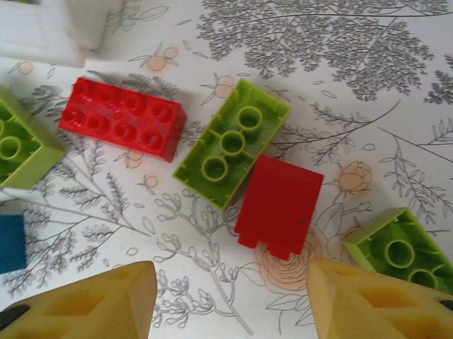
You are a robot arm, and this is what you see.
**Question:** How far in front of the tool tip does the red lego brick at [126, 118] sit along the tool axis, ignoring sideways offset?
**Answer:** Roughly 0.081 metres ahead of the tips.

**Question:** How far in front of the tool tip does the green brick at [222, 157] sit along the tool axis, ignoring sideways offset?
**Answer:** Roughly 0.066 metres ahead of the tips.

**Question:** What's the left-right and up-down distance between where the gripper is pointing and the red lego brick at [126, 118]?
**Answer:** Slide 0.057 metres to the left and 0.033 metres up.

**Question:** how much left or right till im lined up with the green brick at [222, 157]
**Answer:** Around 0.004 metres to the left.

